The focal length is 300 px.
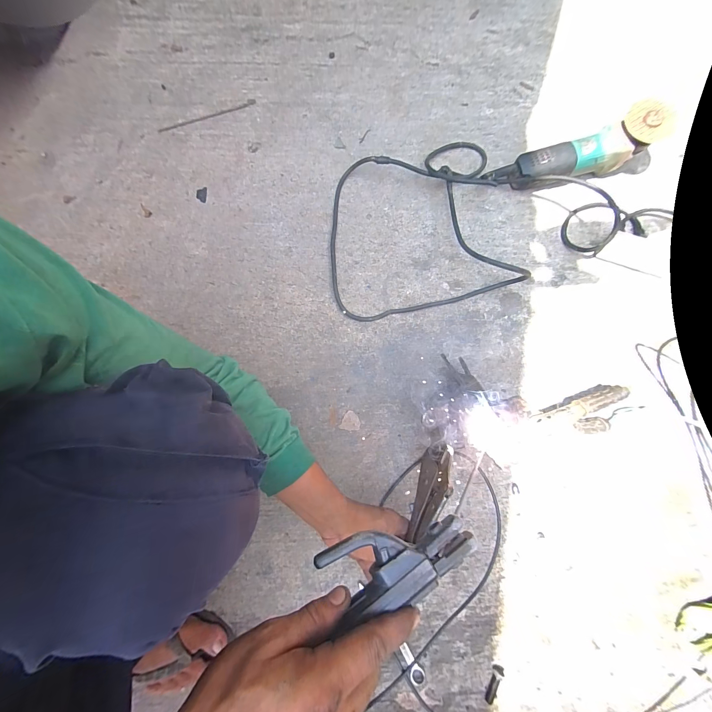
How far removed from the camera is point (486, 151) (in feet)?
2.137

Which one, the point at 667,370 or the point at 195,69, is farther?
the point at 195,69

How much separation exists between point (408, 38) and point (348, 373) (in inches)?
31.65

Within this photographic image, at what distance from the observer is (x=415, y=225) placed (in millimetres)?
607

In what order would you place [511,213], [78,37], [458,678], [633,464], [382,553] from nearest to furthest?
1. [382,553]
2. [458,678]
3. [633,464]
4. [511,213]
5. [78,37]

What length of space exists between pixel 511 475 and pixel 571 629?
24.9 cm

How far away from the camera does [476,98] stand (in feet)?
2.234

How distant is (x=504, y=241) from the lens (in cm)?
60.6

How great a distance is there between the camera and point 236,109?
0.653 metres

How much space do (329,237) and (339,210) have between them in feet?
0.206

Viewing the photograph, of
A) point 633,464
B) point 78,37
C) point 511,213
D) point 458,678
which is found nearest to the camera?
point 458,678

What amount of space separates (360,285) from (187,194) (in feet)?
1.328

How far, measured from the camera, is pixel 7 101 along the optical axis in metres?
0.692

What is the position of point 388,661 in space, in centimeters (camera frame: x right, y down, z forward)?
(5.0, 47.1, 46.6)

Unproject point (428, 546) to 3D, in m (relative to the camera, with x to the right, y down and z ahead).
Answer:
(0.055, 0.146, 0.231)

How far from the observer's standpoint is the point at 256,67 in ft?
2.241

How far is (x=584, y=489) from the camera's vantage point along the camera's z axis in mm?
515

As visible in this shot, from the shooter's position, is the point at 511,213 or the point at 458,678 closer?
the point at 458,678

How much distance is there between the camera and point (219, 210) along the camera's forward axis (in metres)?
0.610

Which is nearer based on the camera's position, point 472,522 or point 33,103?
point 472,522

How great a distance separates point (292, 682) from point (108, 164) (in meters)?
0.894

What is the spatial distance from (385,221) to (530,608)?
719 mm

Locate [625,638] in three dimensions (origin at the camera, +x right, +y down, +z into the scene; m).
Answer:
(0.429, 0.451, 0.481)
